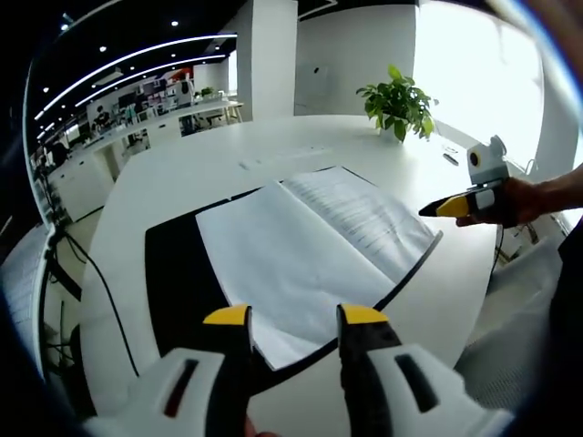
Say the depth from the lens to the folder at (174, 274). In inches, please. 9.0 in
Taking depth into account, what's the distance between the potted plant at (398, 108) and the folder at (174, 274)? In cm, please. 93.5 cm
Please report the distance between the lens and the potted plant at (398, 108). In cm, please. 64.4 cm
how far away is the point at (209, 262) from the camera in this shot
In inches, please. 9.8 in
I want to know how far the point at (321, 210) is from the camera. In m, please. 0.331 m
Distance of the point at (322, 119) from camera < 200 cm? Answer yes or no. yes
